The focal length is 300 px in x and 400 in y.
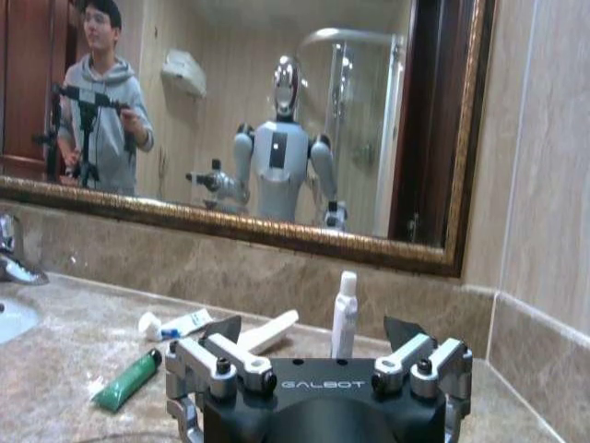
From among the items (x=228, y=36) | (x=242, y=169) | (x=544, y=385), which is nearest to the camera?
(x=544, y=385)

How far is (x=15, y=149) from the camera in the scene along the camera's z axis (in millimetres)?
1987

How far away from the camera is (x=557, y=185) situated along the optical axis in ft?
1.740

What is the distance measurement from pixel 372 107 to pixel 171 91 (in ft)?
5.490

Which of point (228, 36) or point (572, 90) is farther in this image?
point (228, 36)

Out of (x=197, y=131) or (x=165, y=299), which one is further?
(x=197, y=131)

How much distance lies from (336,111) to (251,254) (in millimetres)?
1898

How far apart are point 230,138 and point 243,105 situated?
34.3 cm

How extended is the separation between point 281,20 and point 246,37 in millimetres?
381

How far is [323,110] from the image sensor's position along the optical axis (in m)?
2.469

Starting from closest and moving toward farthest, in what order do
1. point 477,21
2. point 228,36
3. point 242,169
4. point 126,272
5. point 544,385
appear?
point 544,385
point 477,21
point 126,272
point 242,169
point 228,36

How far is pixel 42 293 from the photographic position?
663 mm

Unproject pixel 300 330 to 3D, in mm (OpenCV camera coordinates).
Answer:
(6, 174, 678)

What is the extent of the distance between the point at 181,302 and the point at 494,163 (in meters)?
0.759

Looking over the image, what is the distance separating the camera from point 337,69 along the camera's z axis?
7.719 ft

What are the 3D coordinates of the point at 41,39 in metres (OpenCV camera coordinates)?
(-1.678, -0.928, 1.970)

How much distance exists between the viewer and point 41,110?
1959mm

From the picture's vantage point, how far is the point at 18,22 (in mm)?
1982

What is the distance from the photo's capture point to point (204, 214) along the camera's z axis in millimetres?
708

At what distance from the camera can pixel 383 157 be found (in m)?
2.247

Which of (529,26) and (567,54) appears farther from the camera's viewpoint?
(529,26)

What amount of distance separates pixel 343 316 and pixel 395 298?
22.7 centimetres

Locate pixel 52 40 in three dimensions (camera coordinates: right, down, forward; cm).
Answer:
(-160.9, -92.2, 196.5)
